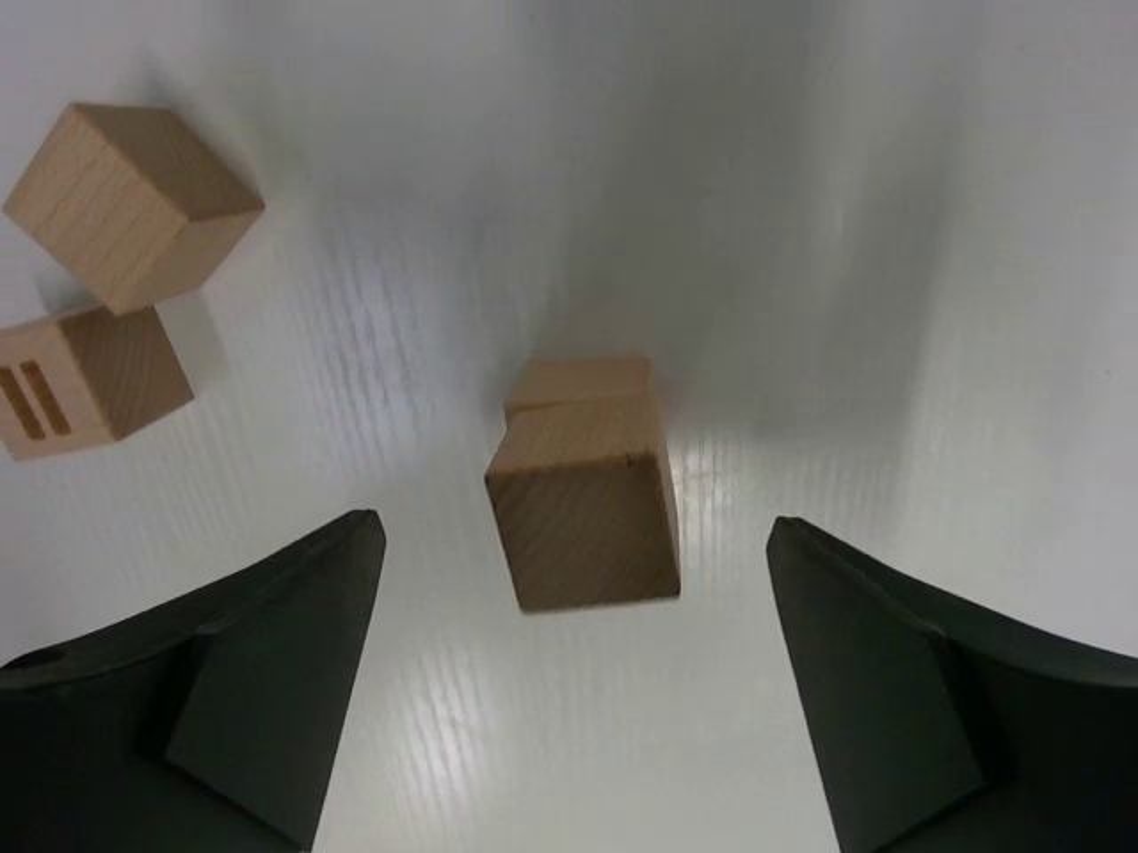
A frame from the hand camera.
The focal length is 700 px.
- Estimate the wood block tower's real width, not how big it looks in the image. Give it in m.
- Approximately 0.030 meters.
